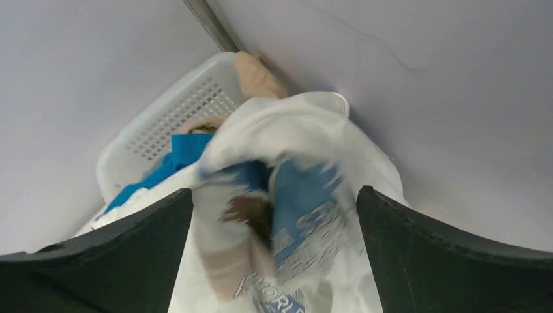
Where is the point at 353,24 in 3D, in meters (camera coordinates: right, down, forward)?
(0.045, -0.075, 0.159)

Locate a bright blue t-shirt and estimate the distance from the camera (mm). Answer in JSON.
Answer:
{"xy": [182, 153], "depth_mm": 299}

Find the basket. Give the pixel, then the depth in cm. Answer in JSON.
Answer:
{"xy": [169, 111], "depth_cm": 42.8}

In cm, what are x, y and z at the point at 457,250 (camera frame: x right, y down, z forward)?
(4.4, 2.3, 6.7)

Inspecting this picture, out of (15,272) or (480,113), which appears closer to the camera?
(15,272)

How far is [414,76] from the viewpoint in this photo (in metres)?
0.146

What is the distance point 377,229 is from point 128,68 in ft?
1.275

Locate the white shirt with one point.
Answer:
[293,196]

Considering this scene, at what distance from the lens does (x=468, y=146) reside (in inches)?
5.77

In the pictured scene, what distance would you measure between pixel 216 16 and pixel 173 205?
1.186 feet

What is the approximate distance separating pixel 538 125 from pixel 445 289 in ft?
0.271

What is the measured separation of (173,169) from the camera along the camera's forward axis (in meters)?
0.299

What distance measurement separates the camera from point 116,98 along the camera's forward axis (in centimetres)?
40.0

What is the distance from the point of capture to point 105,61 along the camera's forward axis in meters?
0.355

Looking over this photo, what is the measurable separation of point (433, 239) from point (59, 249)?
0.100 meters

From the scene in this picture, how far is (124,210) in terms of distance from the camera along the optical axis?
0.272 meters

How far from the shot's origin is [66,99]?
35.5 centimetres

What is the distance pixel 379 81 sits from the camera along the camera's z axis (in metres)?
0.175

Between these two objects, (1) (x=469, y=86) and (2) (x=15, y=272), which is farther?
(1) (x=469, y=86)

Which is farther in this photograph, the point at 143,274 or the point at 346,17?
the point at 346,17
